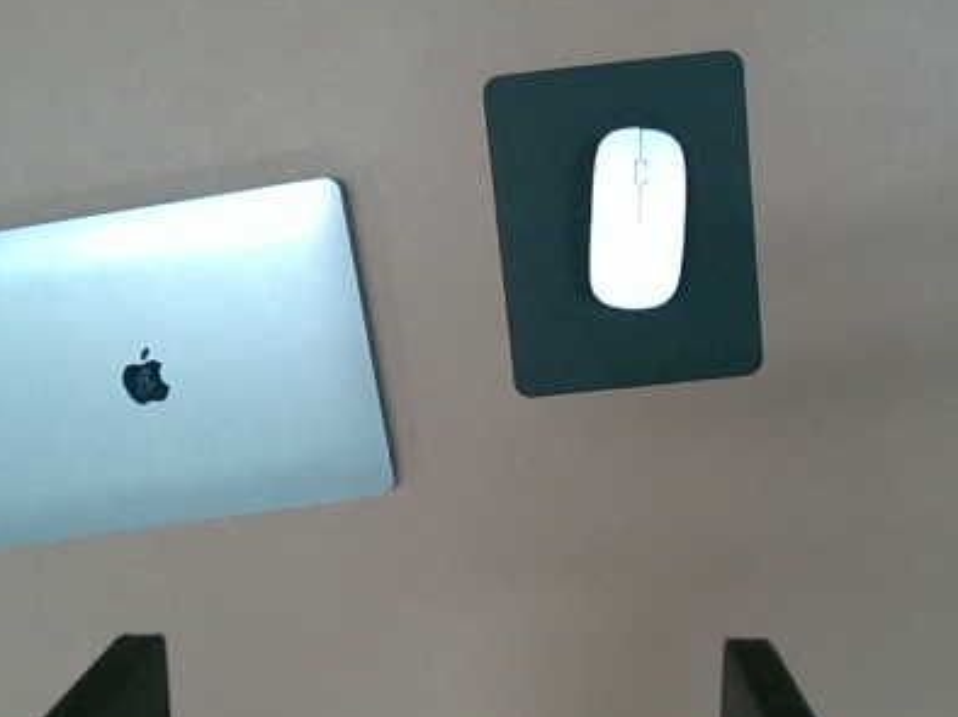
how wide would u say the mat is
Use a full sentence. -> The estimated width of the mat is 163 mm.
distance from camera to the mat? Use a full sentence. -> The mat appears at a camera distance of 624 mm.
